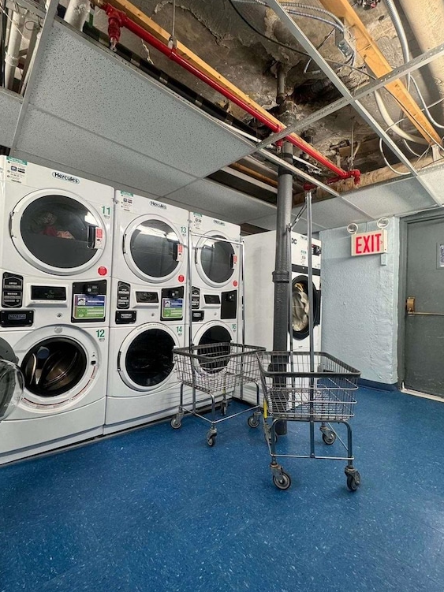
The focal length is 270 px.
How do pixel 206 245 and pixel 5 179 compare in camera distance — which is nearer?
pixel 5 179

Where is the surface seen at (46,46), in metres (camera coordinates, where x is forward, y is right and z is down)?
(1.25, -0.85, -1.21)

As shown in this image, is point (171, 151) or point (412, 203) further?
point (412, 203)

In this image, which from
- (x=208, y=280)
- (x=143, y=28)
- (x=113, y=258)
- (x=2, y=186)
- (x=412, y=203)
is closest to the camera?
(x=143, y=28)

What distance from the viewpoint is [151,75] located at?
1471 millimetres

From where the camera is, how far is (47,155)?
2.29 meters

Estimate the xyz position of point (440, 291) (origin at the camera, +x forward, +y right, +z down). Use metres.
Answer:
(3.38, 2.66, -0.06)

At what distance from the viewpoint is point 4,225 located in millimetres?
1573

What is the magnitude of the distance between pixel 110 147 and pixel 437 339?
13.6ft

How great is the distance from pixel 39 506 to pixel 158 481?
24.5 inches

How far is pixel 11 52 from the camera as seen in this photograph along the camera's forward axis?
4.61ft

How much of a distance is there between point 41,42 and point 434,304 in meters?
4.31

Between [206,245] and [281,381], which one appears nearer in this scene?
[281,381]

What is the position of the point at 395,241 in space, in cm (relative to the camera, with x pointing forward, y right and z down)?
(361, 227, -72)

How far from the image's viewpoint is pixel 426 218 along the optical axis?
11.5 feet

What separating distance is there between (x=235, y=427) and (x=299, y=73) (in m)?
2.85

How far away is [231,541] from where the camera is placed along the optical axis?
1.23 m

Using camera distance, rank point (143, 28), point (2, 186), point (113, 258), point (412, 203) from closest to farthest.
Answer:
1. point (143, 28)
2. point (2, 186)
3. point (113, 258)
4. point (412, 203)

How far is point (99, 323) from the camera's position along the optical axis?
1.97 metres

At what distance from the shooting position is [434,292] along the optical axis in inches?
135

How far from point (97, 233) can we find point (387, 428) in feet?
9.69

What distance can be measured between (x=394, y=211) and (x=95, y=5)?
360 cm

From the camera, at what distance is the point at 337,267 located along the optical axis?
4.05m
